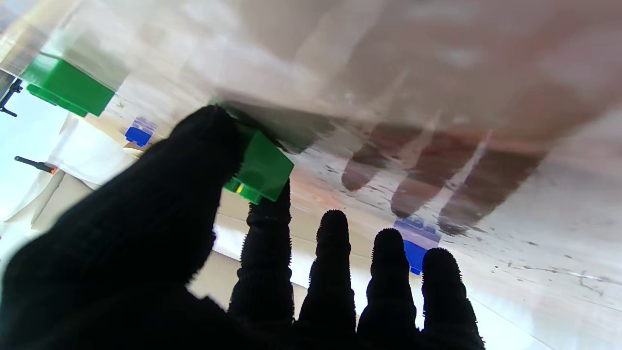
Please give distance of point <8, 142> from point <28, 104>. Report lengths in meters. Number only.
0.185

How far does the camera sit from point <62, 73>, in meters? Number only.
0.141

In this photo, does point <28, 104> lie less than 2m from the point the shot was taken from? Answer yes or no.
yes

